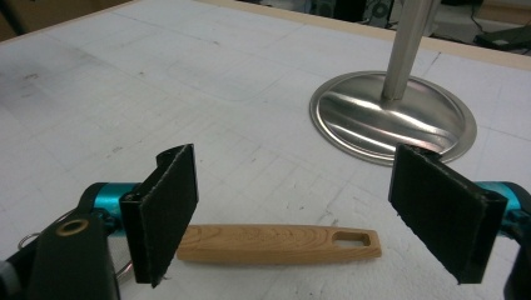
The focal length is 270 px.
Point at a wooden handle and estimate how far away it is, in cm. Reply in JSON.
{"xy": [237, 244], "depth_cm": 15.5}
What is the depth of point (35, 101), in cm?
31.8
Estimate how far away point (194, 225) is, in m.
0.166
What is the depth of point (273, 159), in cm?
22.2
